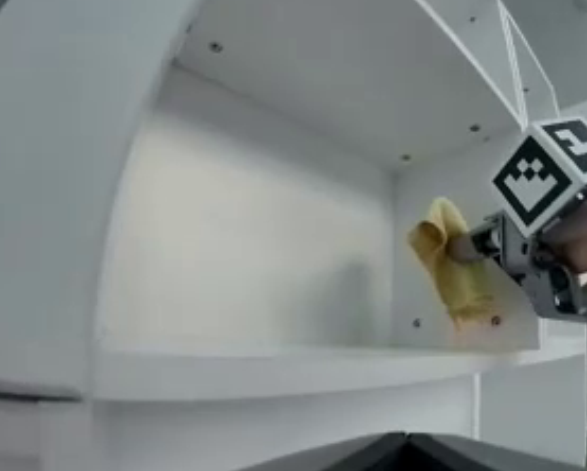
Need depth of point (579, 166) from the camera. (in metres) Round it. 0.16 m, roughly.
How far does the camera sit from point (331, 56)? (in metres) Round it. The camera is 0.34 m from point (331, 56).
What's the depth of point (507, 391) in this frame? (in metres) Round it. Its depth is about 0.51 m.
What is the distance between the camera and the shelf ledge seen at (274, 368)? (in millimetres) It's roughly 120 mm from the lens.
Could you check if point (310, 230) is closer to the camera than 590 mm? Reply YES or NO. YES
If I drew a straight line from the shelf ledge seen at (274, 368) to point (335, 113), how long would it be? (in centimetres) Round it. Roughly 38 cm.
